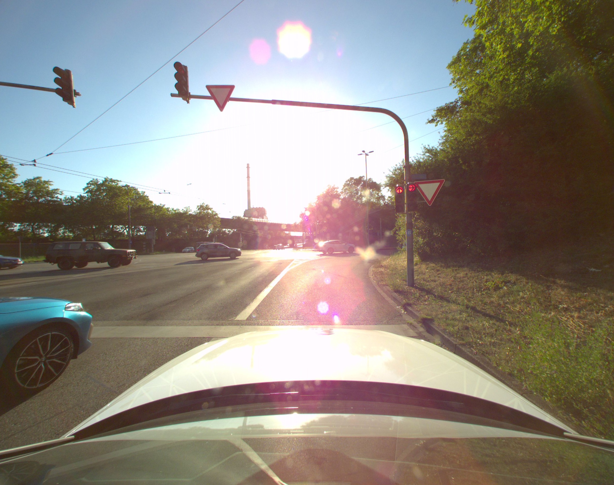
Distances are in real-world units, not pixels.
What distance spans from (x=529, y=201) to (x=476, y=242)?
181cm

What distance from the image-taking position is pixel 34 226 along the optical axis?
49.2 meters

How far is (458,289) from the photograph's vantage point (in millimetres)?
6007

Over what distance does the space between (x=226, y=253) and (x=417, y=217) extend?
60.2 feet

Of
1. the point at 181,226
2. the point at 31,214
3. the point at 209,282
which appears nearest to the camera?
the point at 209,282

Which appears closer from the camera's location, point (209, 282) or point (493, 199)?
point (493, 199)

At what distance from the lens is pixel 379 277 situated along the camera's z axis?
878 cm

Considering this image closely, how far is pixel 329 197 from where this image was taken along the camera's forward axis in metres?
78.1

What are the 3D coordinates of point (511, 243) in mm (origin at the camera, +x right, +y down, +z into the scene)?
(5764, 58, 6602)

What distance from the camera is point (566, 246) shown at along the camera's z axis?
5.70 m

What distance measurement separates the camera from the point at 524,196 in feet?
22.6

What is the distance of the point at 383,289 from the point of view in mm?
7147

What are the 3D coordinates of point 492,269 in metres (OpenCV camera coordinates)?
(5.08, 0.80, 6.44)

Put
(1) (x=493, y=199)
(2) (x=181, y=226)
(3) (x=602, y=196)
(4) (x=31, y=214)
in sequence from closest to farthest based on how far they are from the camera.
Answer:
(3) (x=602, y=196)
(1) (x=493, y=199)
(4) (x=31, y=214)
(2) (x=181, y=226)

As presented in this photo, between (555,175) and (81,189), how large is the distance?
79.6 metres

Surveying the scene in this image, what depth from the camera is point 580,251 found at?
17.1 ft

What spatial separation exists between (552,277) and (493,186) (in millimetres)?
3390

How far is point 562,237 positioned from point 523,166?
2123mm

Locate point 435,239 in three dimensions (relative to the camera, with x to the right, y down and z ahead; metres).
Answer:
(5.13, -0.08, 9.46)

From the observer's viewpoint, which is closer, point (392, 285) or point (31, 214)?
point (392, 285)

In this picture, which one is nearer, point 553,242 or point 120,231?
point 553,242

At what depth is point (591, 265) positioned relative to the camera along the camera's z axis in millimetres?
4550

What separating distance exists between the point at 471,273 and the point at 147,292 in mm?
10015
